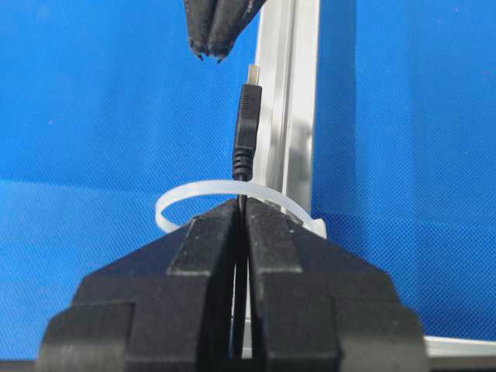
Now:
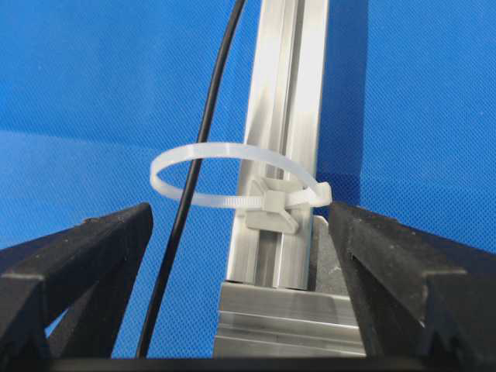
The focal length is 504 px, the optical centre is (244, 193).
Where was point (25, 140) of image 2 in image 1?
[35, 189]
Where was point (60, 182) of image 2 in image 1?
[68, 228]
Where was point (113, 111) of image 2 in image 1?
[119, 161]
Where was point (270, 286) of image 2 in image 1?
hidden
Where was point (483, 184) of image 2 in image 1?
[472, 219]
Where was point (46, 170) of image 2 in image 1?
[54, 217]
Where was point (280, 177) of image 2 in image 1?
hidden
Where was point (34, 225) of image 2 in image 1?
[43, 270]
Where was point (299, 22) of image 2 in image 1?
[291, 74]
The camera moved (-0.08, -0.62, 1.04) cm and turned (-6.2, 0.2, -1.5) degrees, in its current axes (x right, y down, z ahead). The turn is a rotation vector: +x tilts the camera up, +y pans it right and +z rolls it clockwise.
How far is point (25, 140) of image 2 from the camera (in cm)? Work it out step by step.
In image 1: (35, 189)
Lens distortion: small
With the camera's turn undone = (35, 189) rotated by (6.2, -0.2, 1.5) degrees = (32, 129)
Disparity in y = 129 - 140 = -11 px
Pixels from centre = 129 - 193 = -64 px
Depth = (focal length * move down - pixels from centre * move ahead) / disparity = (504 * (-0.62) - (-64) * 1.04) / (-11) = (-312.48 - (-66.56)) / (-11) = -245.92 / (-11) = 22.4 cm
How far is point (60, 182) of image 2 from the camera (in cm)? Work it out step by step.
In image 1: (68, 228)
Lens distortion: small
With the camera's turn undone = (68, 228) rotated by (6.2, -0.2, 1.5) degrees = (66, 169)
Disparity in y = 169 - 182 = -13 px
Pixels from centre = 169 - 193 = -24 px
Depth = (focal length * move down - pixels from centre * move ahead) / disparity = (504 * (-0.62) - (-24) * 1.04) / (-13) = (-312.48 - (-24.96)) / (-13) = -287.52 / (-13) = 22.1 cm
